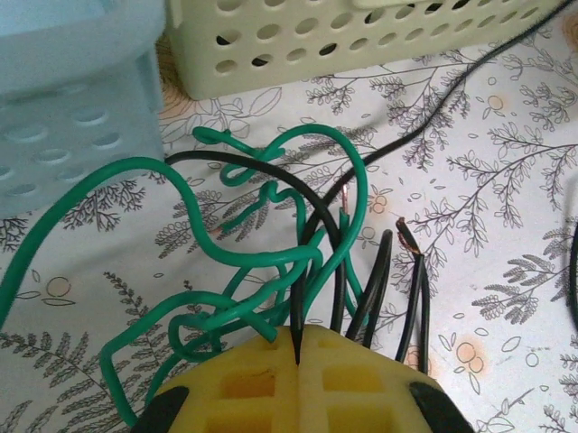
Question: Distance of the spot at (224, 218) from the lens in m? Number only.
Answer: 0.141

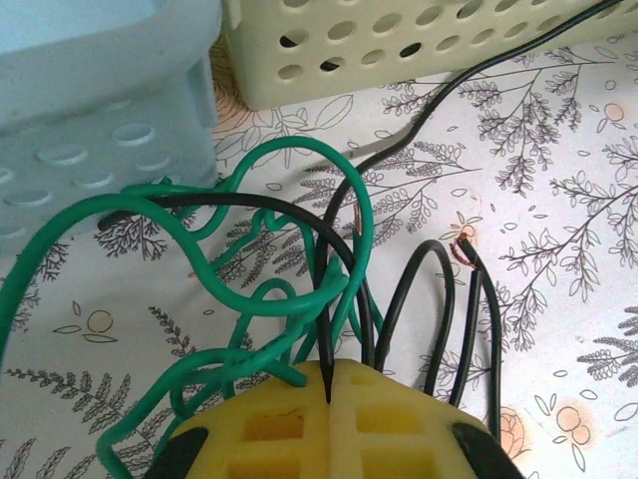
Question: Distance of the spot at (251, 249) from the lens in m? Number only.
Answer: 0.133

